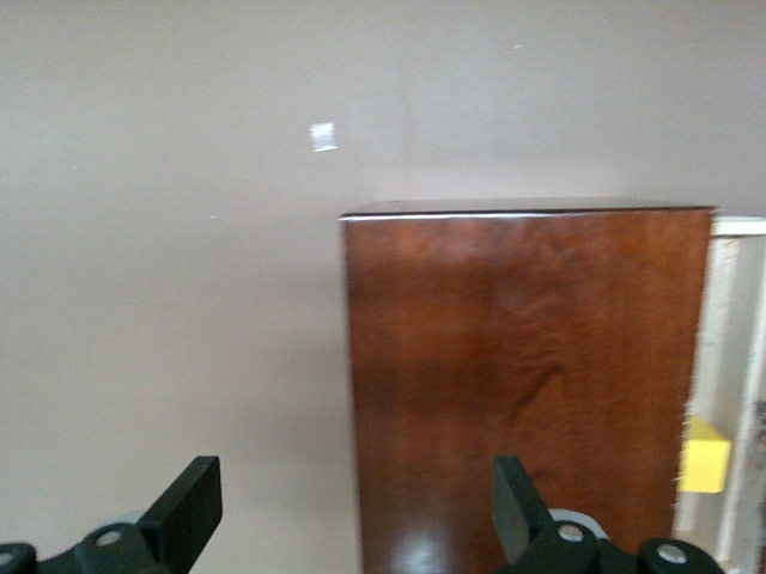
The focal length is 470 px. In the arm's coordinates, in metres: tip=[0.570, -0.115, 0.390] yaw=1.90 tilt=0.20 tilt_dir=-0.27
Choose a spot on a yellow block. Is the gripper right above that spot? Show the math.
Yellow block: at (706, 447)
Spot straight below the gripper: (401, 312)
Gap right in the picture ≈ 0.257 m
Gap up in the picture ≈ -0.131 m
Picture right, in the arm's axes = (cos(yaw), sin(yaw)) = (cos(1.90), sin(1.90)) = (-0.323, 0.946)
Picture up, in the arm's axes = (-sin(yaw), cos(yaw)) = (-0.946, -0.323)
Move = gap right · picture right + gap up · picture up = 0.257 · (-0.323, 0.946) + (-0.131) · (-0.946, -0.323) = (0.041, 0.285) m
New position = tip + move = (0.570, -0.115) + (0.041, 0.285) = (0.611, 0.170) m
Distance to move = √(0.041² + 0.285²) = 0.288 m
Lined up (within 0.02 m)? 0.288 ≥ 0.02, so no
